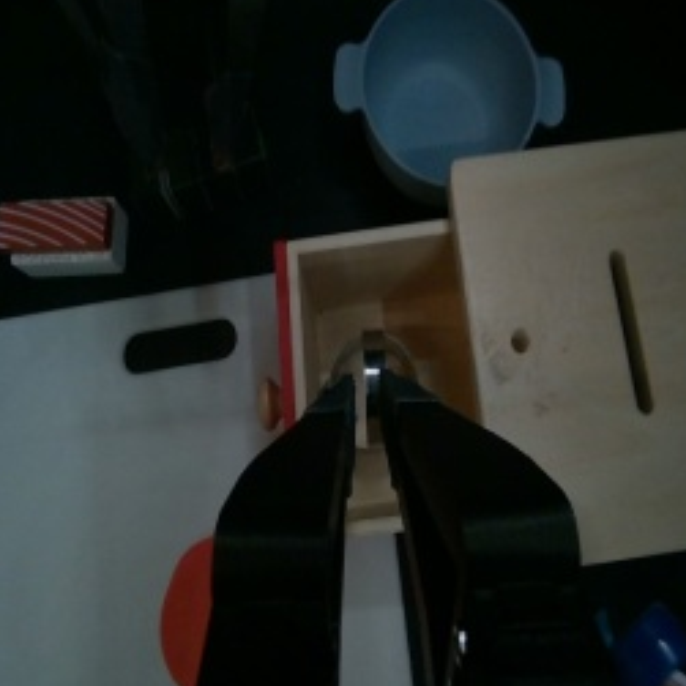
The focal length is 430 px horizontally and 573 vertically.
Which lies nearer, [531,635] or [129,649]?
[531,635]

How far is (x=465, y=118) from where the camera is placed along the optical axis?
306mm

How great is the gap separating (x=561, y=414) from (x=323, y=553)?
0.481 ft

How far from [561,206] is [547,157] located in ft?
0.065

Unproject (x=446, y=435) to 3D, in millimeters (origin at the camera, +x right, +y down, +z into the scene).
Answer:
(23, 16, 95)

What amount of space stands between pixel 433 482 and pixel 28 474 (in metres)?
0.299

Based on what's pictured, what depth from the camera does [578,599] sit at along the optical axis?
2.76 inches

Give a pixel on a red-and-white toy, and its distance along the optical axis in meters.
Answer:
(58,233), 0.277 meters

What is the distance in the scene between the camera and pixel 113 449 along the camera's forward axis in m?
0.279

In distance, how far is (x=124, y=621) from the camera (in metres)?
0.261

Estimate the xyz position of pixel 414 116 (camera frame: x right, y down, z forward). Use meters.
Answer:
(0.051, -0.123, 0.307)

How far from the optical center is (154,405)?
0.932 feet

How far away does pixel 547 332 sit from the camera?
0.615 ft

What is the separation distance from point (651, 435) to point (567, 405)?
0.119ft

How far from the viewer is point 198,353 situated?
11.36 inches

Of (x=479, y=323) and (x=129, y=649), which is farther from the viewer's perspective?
(x=129, y=649)

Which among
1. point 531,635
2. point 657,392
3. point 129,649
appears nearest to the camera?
point 531,635

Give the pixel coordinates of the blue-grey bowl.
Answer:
[449,91]

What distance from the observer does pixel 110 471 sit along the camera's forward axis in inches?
10.91
